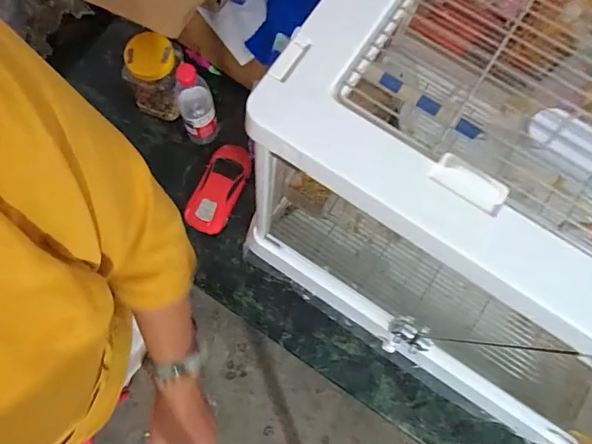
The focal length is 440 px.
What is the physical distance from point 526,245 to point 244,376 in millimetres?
1052

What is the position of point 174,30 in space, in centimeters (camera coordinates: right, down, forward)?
(-20.8, -32.5, 73.9)

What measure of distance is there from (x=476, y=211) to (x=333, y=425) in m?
1.074

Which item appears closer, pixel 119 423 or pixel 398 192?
pixel 398 192

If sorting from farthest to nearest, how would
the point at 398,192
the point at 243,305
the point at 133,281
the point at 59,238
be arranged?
the point at 243,305, the point at 133,281, the point at 398,192, the point at 59,238

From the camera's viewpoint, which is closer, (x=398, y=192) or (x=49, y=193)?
(x=49, y=193)

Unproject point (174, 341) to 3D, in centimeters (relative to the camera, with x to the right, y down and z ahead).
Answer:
(-12.4, 12.0, 43.0)

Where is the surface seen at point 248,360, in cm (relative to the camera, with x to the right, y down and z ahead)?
(-13.8, 39.7, 123.8)

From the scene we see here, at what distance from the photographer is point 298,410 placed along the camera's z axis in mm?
1219

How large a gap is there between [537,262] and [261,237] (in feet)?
1.596

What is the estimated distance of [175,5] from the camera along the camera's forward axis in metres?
0.734

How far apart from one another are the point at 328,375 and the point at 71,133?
2.259 ft

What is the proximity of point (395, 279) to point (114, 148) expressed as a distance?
0.649m

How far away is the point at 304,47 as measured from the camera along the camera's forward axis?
0.327 meters

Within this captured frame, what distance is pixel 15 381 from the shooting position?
0.243 m

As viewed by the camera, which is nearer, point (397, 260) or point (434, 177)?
point (434, 177)

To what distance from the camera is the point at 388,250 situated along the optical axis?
0.852 m

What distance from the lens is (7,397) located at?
241mm

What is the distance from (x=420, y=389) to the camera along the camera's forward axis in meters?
0.818

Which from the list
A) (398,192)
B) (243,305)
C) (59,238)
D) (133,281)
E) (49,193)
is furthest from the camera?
(243,305)

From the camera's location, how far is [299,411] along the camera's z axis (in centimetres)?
121.9

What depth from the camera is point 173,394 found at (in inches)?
18.22

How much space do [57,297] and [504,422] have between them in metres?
0.807
